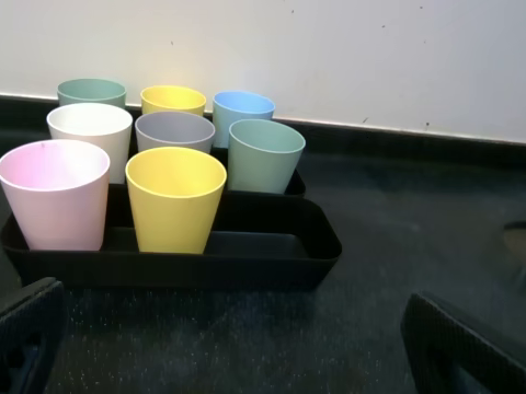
Prompt: In this image, is the yellow cup located at x=175, y=175 narrower than 0.04 m? Return a boolean.
Response: false

Prompt: Say the depth of the green cup located at x=271, y=164.
Response: 0.342 m

